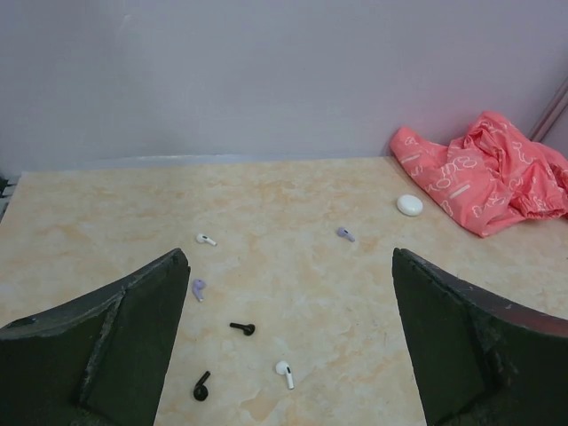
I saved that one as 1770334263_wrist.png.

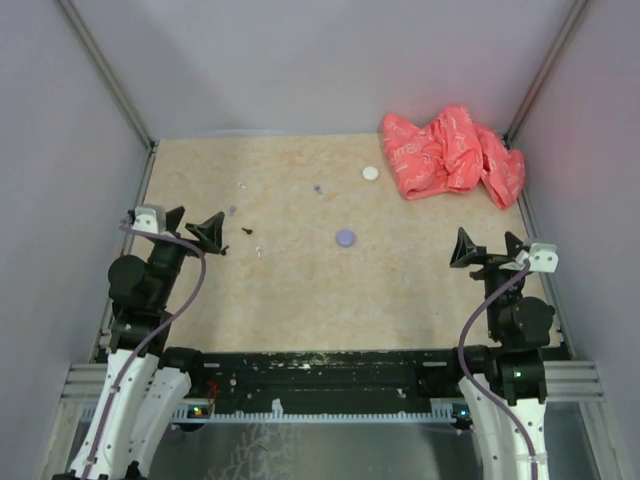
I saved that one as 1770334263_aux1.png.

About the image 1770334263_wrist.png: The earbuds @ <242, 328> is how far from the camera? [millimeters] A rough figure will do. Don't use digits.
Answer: Four hundred thirty-four millimetres
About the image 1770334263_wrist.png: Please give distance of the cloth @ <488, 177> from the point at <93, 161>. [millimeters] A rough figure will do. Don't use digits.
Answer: Seven hundred forty-four millimetres
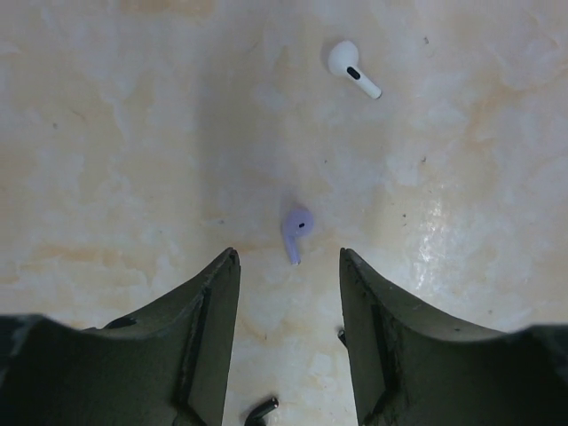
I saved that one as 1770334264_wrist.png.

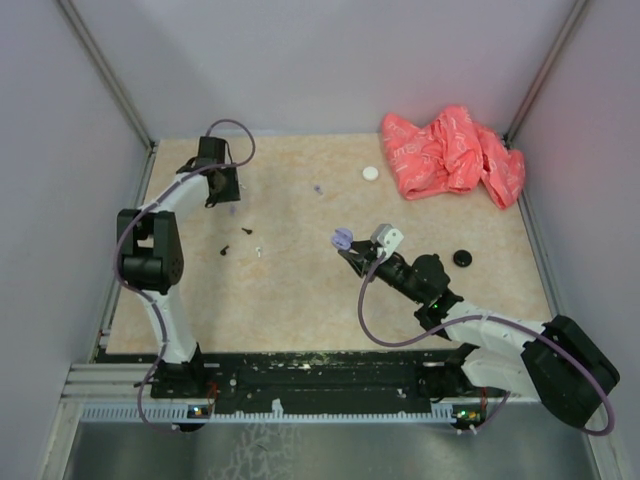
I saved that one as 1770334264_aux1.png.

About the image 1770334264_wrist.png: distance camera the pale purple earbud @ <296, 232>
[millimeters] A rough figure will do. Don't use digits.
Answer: One hundred ninety-eight millimetres
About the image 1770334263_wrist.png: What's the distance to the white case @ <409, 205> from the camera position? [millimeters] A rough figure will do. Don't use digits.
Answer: Six hundred fifty-three millimetres
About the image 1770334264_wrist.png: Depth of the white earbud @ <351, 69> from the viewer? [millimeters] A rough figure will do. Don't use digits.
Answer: One hundred sixty-nine millimetres
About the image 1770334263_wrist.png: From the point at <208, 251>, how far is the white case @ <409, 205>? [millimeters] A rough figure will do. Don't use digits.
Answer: Three hundred eighty millimetres
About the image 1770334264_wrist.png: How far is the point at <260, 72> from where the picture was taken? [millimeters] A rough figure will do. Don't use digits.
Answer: One hundred eighty-one millimetres
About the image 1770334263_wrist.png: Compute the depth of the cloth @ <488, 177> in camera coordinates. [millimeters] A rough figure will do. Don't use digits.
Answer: Six hundred fifty-four millimetres
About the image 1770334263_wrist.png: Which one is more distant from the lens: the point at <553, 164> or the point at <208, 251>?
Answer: The point at <553, 164>
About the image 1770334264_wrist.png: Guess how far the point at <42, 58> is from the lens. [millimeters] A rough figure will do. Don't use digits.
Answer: One hundred eighty-three millimetres
